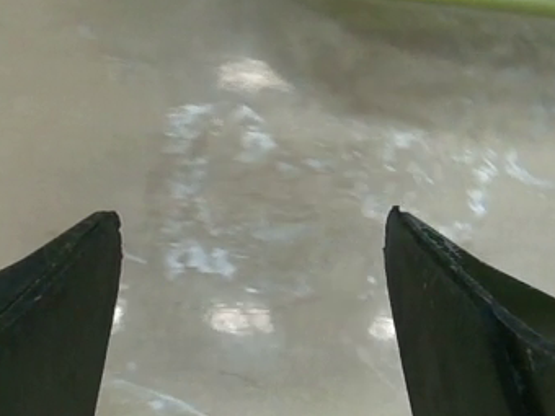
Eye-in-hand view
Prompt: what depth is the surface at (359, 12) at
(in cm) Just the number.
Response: 26.0

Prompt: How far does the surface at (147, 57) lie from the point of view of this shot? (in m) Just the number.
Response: 0.267

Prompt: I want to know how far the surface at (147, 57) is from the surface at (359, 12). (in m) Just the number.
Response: 0.091

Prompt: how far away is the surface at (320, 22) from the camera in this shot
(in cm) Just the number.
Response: 26.2

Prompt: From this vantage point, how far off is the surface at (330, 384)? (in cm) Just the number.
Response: 28.0

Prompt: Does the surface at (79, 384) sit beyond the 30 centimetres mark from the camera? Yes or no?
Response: No

